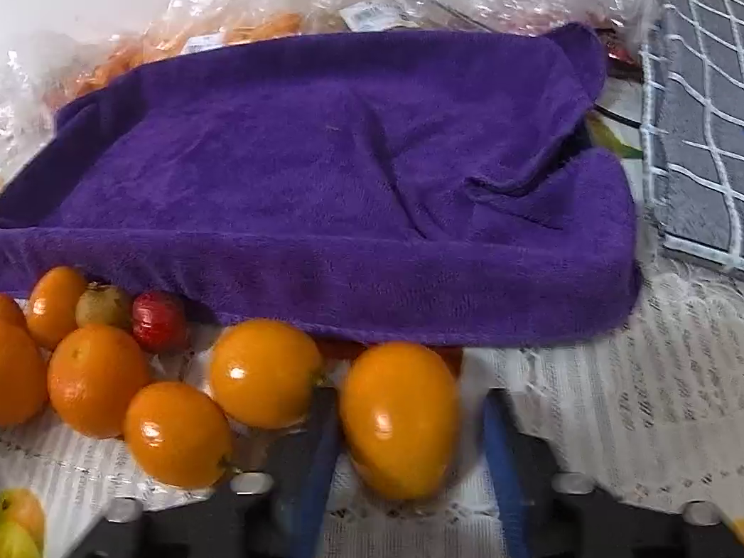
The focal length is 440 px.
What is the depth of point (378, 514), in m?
0.108
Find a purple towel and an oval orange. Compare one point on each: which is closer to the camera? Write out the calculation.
Purple towel: at (298, 189), depth ≈ 19.6 cm
Oval orange: at (399, 416), depth ≈ 9.9 cm
Depths: 9.9 < 19.6
Answer: oval orange
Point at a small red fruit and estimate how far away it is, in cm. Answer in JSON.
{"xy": [159, 318], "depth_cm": 13.4}
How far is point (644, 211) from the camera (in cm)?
18.2
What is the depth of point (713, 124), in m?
0.197
